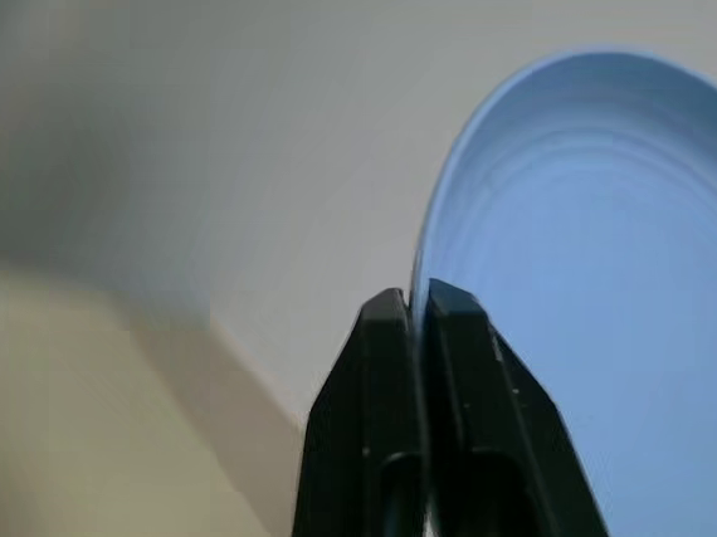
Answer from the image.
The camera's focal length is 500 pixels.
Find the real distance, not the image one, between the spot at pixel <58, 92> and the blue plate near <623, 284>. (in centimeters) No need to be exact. Just about 101 cm.
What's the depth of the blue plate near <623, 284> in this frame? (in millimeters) The camera is 138 mm from the blue plate near <623, 284>.
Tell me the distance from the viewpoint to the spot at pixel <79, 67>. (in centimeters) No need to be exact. 88 cm from the camera.
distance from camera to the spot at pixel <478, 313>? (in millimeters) The spot at pixel <478, 313> sits about 78 mm away.
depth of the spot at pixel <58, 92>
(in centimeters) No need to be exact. It's roughly 88 cm from the lens.
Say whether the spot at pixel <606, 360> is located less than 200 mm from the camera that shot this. yep
